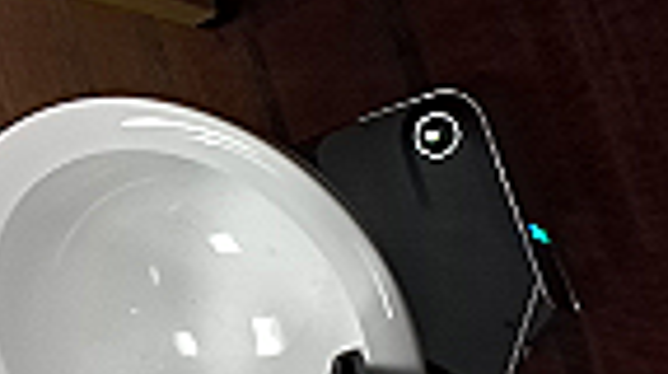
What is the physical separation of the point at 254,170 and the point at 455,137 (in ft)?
1.449

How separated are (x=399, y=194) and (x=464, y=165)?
9.2cm

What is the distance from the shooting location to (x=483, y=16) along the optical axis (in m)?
0.729

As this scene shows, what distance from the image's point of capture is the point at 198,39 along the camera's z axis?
1.011 metres

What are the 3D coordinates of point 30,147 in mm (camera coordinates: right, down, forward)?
(-98, -13, 132)

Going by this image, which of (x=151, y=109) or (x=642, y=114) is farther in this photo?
(x=642, y=114)

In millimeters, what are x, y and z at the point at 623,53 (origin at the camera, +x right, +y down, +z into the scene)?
(440, -203, 658)

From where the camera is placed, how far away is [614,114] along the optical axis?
2.216 ft

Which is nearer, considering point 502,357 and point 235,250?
point 235,250

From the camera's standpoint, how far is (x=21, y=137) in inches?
5.16

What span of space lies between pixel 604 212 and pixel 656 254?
9.4 centimetres

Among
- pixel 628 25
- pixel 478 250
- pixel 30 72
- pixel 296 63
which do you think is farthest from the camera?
pixel 30 72

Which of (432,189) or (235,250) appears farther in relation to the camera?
(432,189)

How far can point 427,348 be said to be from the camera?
0.554 meters

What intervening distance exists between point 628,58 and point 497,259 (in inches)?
16.39

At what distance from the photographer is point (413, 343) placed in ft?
0.397

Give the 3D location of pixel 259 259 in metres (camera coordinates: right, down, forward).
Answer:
(-0.028, 0.027, 0.154)

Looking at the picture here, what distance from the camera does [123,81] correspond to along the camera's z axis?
3.819ft

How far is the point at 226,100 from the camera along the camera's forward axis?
99.9cm

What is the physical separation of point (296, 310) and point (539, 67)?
69.9 cm

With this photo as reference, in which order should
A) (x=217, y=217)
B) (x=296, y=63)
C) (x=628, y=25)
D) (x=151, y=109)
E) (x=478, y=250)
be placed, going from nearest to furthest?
(x=151, y=109) → (x=217, y=217) → (x=478, y=250) → (x=628, y=25) → (x=296, y=63)

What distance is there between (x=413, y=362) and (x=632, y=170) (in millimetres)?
715

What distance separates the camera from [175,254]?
0.531ft
